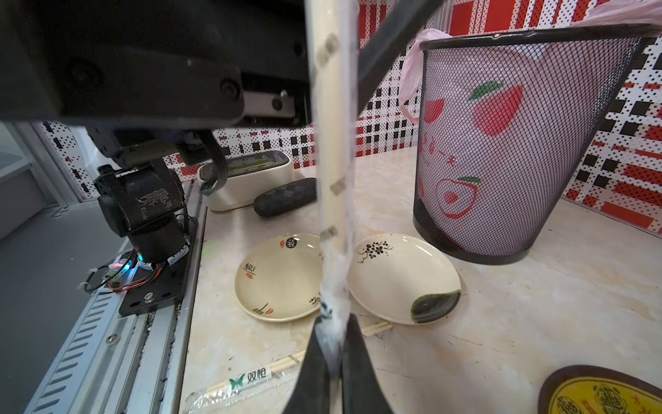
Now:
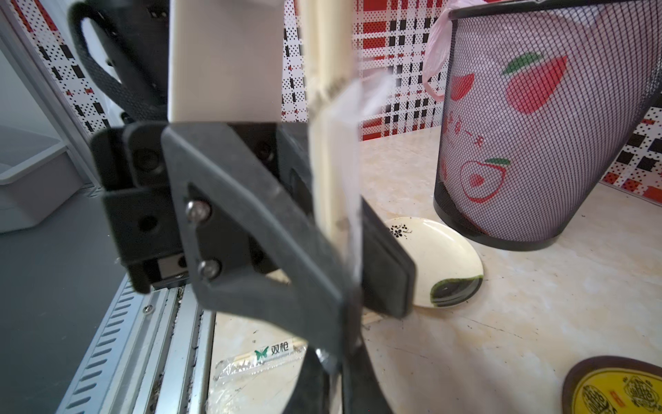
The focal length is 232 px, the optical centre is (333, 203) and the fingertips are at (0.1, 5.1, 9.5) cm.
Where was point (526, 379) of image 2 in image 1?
[505, 393]
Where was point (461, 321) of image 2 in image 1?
[441, 337]
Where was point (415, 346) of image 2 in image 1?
[397, 365]
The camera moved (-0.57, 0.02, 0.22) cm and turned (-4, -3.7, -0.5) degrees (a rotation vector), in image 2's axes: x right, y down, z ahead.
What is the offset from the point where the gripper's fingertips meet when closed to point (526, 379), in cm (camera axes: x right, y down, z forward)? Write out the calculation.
Match in image 1: (505, 393)
Lens distortion: small
Without the rotation = (505, 393) rotated by (4, 3.7, 0.5) degrees = (517, 377)
Parallax in x = 517 - 526 = -9 px, too small to triangulate
Estimated depth ≈ 21.4 cm
Right of the camera ≈ 17.9 cm
Down from the camera ≈ 15.2 cm
From the fingertips = (right, down, depth) - fingertips = (17.9, 15.2, 21.4) - (0.1, 5.1, 9.5) = (17.8, 10.1, 11.9) cm
Between the fingers? no
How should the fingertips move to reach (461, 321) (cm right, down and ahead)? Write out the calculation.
Match in image 1: (441, 337)
Lens distortion: small
Without the rotation = (441, 337) rotated by (4, 3.7, 0.5) degrees = (454, 321)
Parallax in x = 454 - 461 = -7 px, too small to triangulate
Estimated depth ≈ 26.1 cm
Right of the camera ≈ 14.5 cm
Down from the camera ≈ 12.3 cm
From the fingertips = (right, down, depth) - fingertips = (14.5, 12.3, 26.1) - (0.1, 5.1, 9.5) = (14.4, 7.2, 16.6) cm
Between the fingers? no
